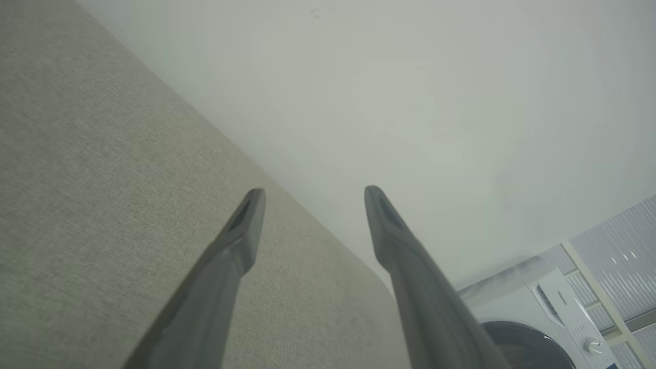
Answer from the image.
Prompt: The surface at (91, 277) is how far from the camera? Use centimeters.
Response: ~16.1 centimeters.

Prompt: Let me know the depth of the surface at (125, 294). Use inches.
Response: ~6.8 inches.

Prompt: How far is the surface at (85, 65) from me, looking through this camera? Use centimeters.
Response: ~25.4 centimeters.

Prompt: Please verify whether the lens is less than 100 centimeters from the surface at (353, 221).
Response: Yes.

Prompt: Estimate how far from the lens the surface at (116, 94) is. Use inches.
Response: ~10.6 inches.

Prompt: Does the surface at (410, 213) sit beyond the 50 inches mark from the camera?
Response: No.

